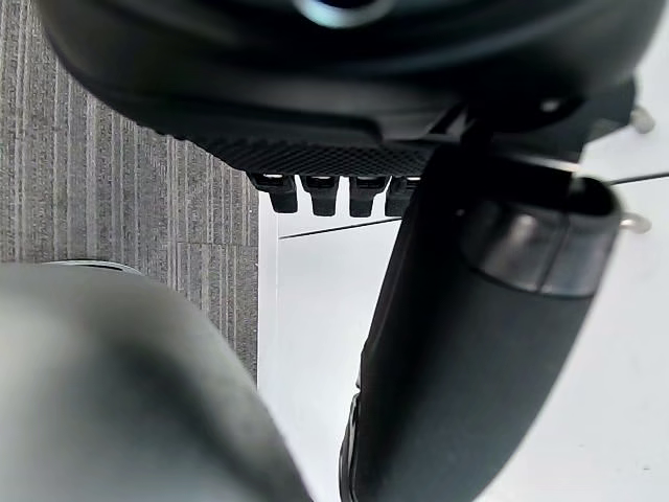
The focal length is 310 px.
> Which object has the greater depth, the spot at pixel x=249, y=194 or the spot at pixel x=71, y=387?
The spot at pixel x=249, y=194.
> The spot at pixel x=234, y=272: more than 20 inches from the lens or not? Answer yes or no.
Yes.
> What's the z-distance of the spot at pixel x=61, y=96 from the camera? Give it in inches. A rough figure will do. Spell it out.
Eighteen inches.
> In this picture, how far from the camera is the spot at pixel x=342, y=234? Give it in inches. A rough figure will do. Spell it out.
Sixteen inches.
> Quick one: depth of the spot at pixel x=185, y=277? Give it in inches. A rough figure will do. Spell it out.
Twenty-two inches.
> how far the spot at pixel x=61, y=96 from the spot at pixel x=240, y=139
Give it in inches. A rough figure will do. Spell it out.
Twenty-four inches.
